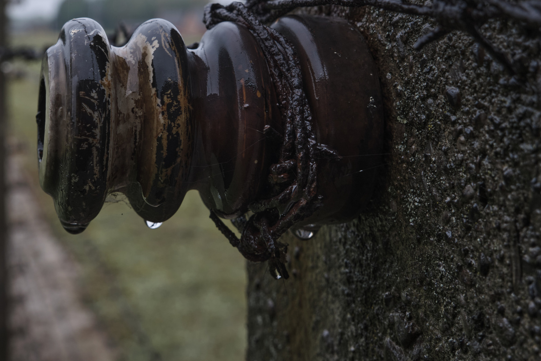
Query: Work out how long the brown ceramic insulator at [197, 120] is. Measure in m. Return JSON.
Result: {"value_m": 0.090}
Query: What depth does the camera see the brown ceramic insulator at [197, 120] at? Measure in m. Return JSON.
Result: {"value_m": 0.195}
